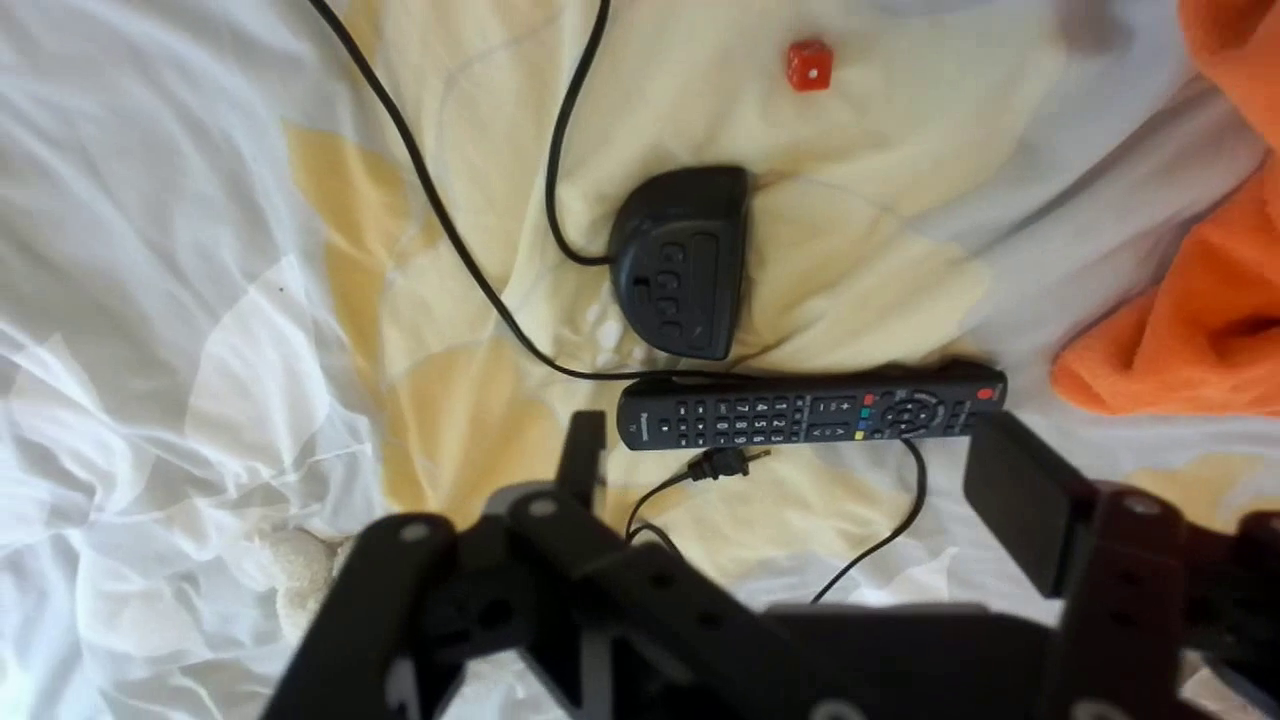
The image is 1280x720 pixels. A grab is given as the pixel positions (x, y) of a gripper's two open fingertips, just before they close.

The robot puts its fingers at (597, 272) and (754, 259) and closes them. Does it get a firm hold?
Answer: Yes

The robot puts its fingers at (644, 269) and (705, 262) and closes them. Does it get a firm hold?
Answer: No

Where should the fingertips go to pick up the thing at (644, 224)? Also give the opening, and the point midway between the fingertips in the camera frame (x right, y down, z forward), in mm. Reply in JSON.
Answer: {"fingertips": [[586, 252], [760, 266]], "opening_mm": 88, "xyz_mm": [14, -53, 370]}

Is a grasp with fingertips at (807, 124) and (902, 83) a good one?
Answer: No

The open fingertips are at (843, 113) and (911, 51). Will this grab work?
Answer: No

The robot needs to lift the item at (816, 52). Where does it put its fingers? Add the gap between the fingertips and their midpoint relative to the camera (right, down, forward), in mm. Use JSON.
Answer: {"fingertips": [[761, 85], [857, 43]], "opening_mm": 42, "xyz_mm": [70, -128, 314]}

